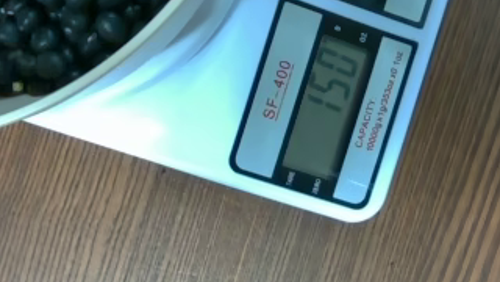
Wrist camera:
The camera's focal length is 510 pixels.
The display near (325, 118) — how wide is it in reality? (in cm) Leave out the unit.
2.0
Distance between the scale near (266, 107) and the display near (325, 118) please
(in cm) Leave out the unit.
2.3
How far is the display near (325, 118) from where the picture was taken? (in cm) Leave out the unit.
19.1
